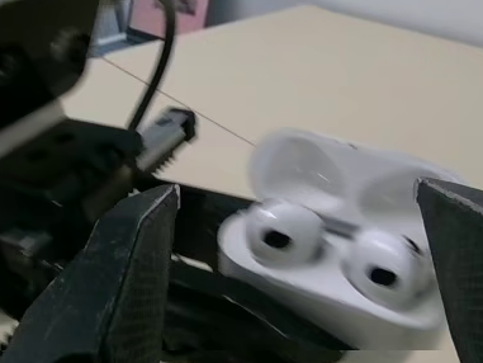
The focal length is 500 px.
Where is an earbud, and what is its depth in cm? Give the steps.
Location: (283, 230)
Opposite edges: (246, 234), (322, 234)
Size in pixels = 322 − 246 = 76 px
True size ≈ 1.8 cm
Depth = focal length × true size / size in pixels = 500 × 1.8 / 76 = 11.8 cm
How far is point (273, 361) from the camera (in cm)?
11.5
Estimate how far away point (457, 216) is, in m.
0.08
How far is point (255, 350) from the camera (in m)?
0.11
